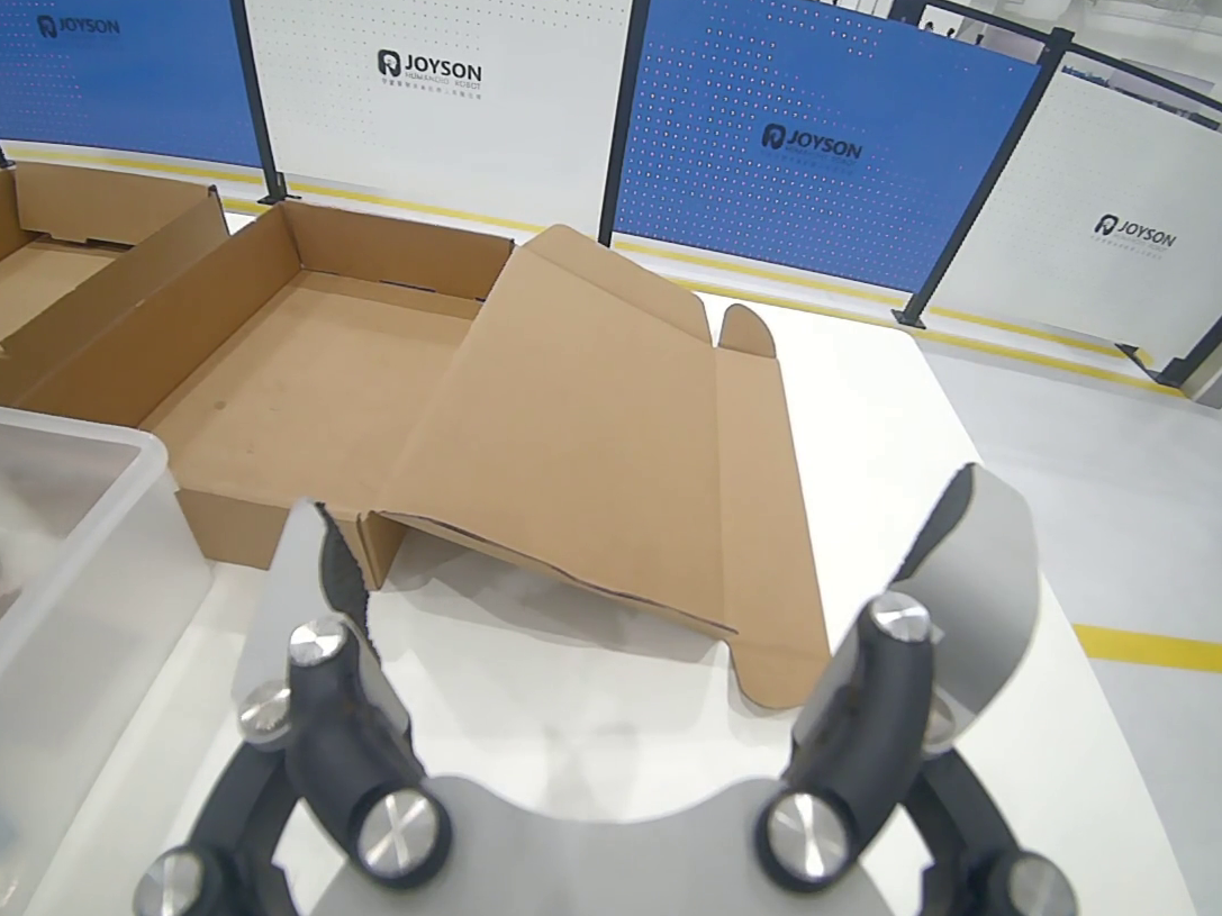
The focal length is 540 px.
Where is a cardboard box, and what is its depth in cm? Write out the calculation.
Location: (567, 423)
Endpoints: (116, 320), (802, 503)
Apparent size = sqrt((802 - 116)^2 + (503 - 320)^2) = 710 px
Real size ≈ 48.1 cm
Depth = focal length * real size / apparent size = 540 * 48.1 / 710 = 36.6 cm
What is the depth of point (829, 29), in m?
1.79
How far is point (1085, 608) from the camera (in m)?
1.43
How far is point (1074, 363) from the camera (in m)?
2.42
